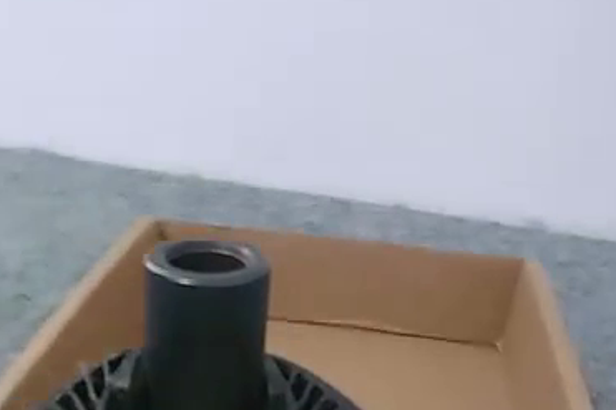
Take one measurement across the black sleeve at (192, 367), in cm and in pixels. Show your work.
Actual size ≈ 1.9 cm
Edge pixels: (140, 367), (264, 367)
Size in pixels = 264 - 140 = 124 px
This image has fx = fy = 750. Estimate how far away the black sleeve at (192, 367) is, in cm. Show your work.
Depth = focal length · actual size / size in pixels = 750 · 1.9 / 124 = 11.5 cm
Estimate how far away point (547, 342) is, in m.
0.23
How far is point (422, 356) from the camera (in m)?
0.29
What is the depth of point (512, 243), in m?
0.39
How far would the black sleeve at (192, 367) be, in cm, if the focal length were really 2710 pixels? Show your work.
Depth = focal length · actual size / size in pixels = 2710 · 1.9 / 124 = 41.5 cm
